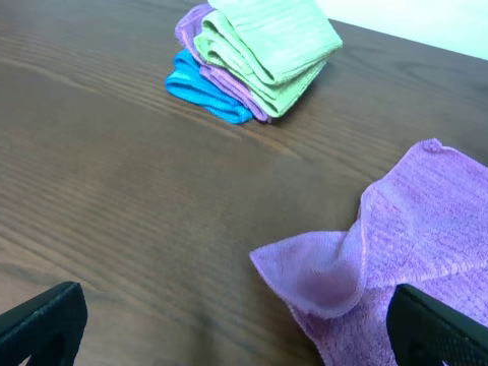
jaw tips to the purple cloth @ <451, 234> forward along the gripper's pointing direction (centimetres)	13.8
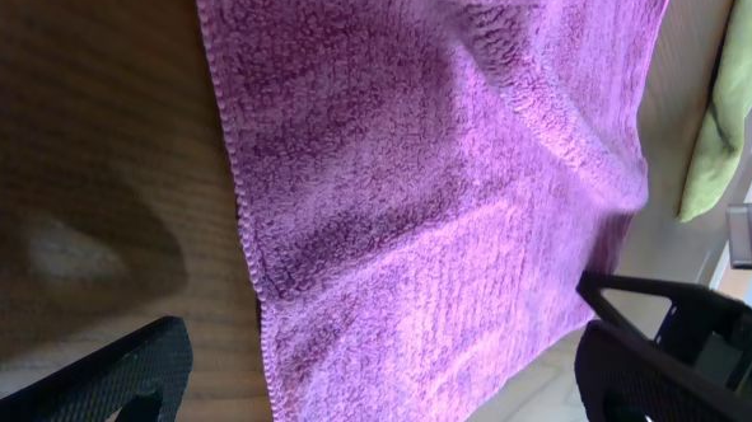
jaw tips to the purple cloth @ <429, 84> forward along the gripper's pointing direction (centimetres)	7.7
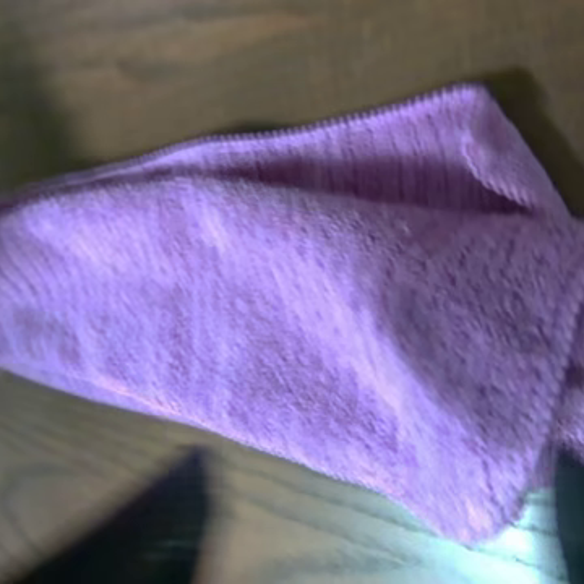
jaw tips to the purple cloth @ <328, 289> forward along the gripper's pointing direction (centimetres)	6.3
